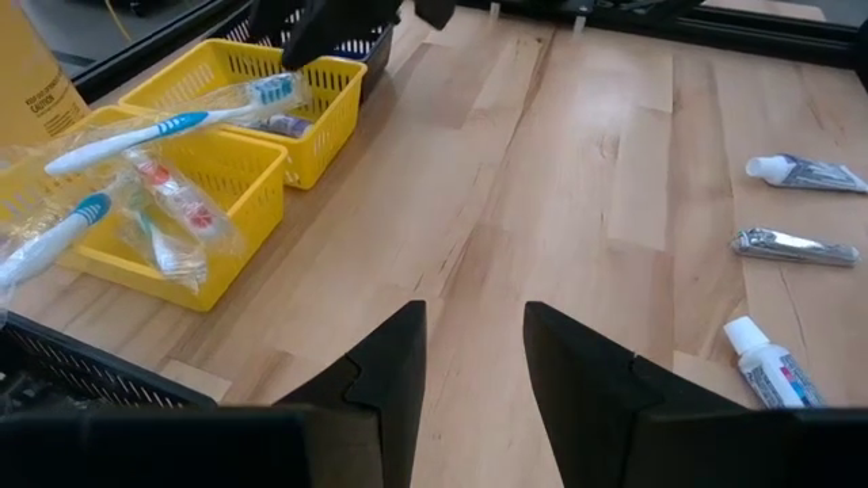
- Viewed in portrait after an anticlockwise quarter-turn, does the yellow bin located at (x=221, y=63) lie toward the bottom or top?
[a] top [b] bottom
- [b]
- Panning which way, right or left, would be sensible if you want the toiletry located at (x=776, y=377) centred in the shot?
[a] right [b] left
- [a]
